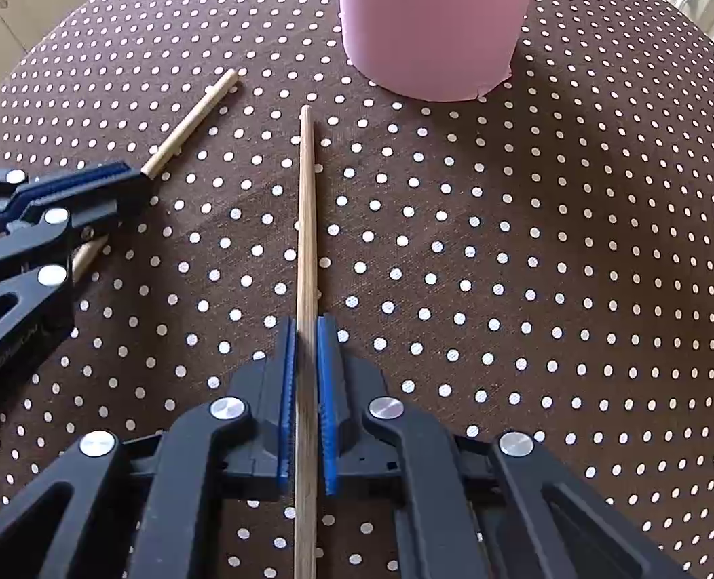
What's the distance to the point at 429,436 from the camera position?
Approximately 7.6 cm.
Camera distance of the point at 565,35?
Approximately 17.2 cm.
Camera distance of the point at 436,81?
Approximately 14.4 cm.
